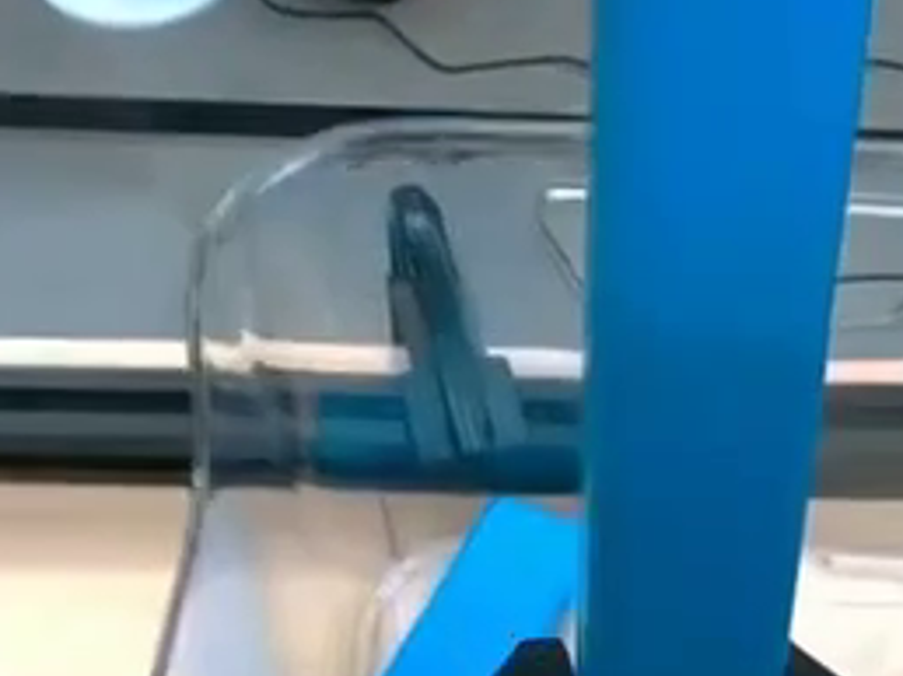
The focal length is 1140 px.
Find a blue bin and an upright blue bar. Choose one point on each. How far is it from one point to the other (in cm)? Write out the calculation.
Blue bin: at (782, 639), depth ≈ 8.3 cm
Upright blue bar: at (722, 373), depth ≈ 7.5 cm
Gap across the image ≈ 1.9 cm
Depth gap = 8.3 - 7.5 = 0.8 cm
Straight-line distance = sqrt(gap across the image^2 + depth gap^2) = sqrt(1.9^2 + 0.8^2) = 2.1 cm
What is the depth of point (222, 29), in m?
1.668
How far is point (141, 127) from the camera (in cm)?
154.7
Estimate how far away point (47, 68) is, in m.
1.605
